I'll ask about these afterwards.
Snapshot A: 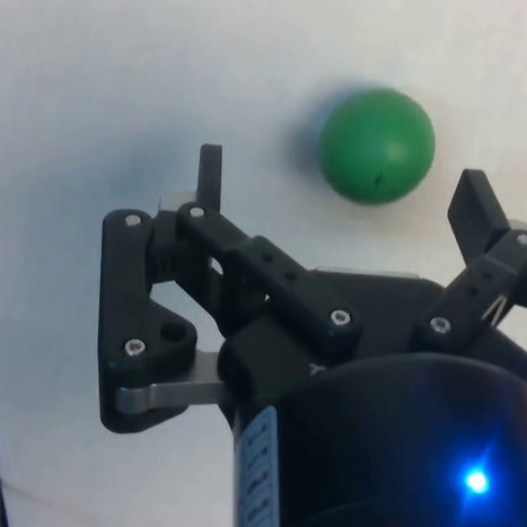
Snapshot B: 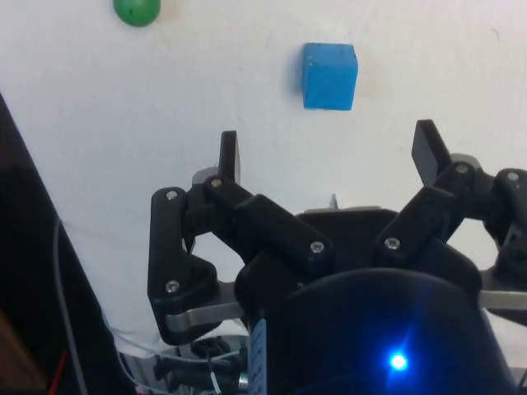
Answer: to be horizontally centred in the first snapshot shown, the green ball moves left.
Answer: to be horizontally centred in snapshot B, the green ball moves right.
